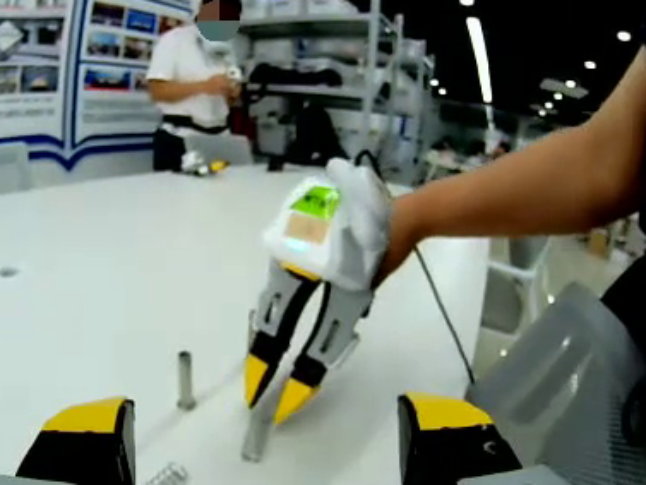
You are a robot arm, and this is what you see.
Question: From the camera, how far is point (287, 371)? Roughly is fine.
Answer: Approximately 357 mm

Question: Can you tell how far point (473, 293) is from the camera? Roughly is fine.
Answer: Approximately 609 mm

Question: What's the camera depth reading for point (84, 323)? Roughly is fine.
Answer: Approximately 349 mm

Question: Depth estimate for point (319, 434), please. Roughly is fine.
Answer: Approximately 282 mm

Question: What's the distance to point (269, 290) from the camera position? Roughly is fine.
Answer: Approximately 280 mm

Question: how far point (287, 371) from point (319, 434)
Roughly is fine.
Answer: Approximately 90 mm

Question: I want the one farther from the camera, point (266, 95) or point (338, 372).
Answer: Point (266, 95)

